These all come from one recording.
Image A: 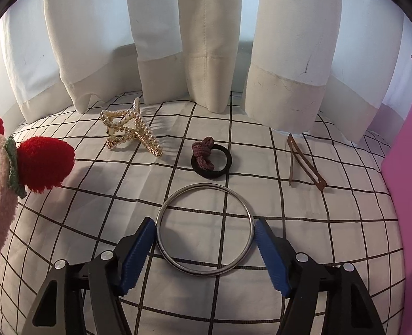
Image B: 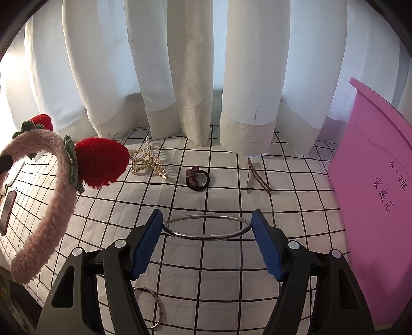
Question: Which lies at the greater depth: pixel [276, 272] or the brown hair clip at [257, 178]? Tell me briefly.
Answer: Probably the brown hair clip at [257, 178].

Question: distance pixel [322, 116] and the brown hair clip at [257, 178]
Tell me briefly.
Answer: approx 162 mm

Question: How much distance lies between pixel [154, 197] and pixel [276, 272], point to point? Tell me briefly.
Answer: Looks like 194 mm.

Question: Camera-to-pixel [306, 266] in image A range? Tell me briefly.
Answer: Looks like 59 mm.

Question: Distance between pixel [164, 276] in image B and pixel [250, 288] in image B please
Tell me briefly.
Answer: I get 99 mm.

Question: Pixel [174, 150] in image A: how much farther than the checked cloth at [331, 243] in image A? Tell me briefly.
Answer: Pixel [174, 150] in image A is 61 mm farther back.

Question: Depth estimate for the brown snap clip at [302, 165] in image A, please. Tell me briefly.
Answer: It's roughly 158 mm from the lens.

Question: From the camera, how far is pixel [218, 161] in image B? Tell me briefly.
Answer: It's 266 mm away.

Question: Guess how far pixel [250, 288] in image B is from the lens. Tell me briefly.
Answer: Estimated at 141 mm.

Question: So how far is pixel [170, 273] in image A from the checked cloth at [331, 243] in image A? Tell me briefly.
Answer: About 128 mm, straight-line.

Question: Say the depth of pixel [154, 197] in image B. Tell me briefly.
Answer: Maybe 222 mm.

